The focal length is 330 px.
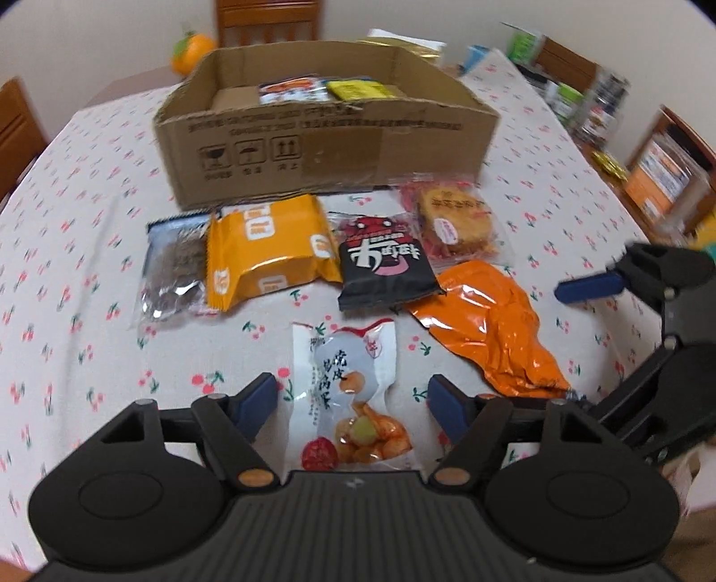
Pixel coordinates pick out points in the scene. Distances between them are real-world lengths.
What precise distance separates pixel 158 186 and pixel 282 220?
14.6 centimetres

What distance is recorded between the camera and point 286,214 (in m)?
0.189

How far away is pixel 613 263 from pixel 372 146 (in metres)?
0.187

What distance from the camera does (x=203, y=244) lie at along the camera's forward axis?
0.184 meters

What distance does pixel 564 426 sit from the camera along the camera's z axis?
0.259 feet

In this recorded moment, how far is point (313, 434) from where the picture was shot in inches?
5.75

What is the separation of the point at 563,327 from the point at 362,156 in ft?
0.614

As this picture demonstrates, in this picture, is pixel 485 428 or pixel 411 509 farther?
pixel 485 428

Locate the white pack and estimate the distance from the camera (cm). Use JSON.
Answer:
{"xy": [351, 394], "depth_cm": 14.2}

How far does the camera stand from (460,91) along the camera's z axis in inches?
10.01

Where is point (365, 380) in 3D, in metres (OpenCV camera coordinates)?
(0.005, 0.036, 0.148)

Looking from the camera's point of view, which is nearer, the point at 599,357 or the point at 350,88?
the point at 599,357

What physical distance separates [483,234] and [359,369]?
5.25 inches

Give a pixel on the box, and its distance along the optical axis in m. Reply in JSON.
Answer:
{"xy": [326, 148], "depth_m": 0.210}

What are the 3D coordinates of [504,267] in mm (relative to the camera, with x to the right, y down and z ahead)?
(109, -24, 225)

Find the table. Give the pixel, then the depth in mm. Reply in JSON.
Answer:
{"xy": [90, 215], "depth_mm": 214}

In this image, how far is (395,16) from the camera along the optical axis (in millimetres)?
931

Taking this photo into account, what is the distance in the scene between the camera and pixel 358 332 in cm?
16.7

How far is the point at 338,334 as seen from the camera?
6.46 inches

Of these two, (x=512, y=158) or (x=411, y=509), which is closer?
(x=411, y=509)
